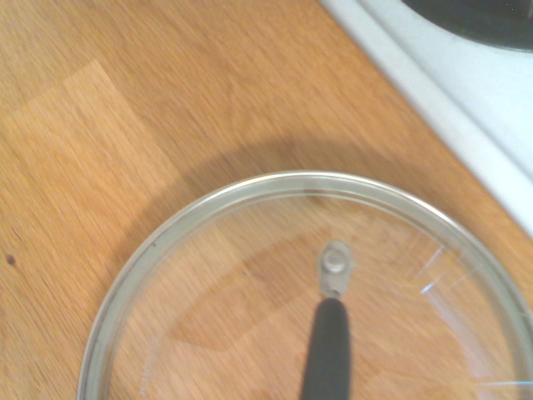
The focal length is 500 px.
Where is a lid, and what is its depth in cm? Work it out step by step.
Position in the image: (206, 316)
Edge pixels: (112, 285), (514, 285)
Size in the image = 514 - 112 = 402 px
Actual size ~ 16.1 cm
Depth = focal length * actual size / size in the image = 500 * 16.1 / 402 = 20.0 cm
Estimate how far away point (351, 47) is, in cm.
23.7
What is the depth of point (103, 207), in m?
0.223
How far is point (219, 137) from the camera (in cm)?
22.9
